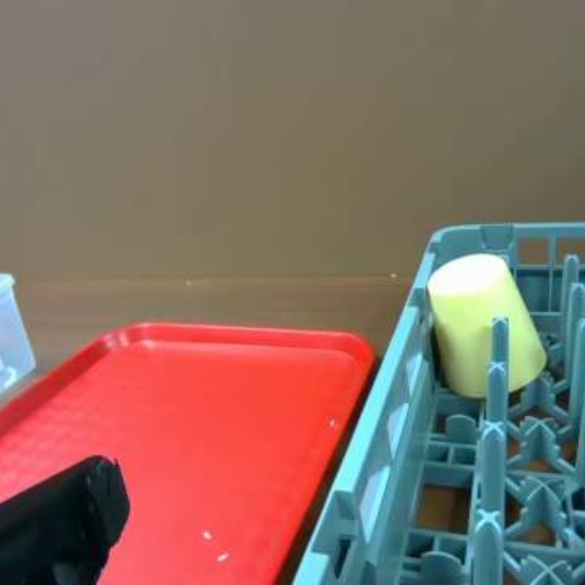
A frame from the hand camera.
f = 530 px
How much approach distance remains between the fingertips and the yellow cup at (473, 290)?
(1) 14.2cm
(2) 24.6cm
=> 2
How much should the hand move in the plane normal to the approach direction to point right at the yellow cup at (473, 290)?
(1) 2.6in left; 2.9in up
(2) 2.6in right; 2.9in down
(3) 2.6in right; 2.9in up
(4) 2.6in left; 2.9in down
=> 2
